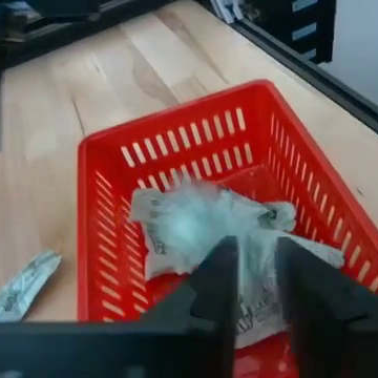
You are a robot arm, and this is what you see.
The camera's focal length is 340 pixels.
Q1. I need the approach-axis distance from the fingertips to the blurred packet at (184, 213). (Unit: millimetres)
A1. 73

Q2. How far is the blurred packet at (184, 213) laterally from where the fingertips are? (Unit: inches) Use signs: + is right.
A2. -1.3

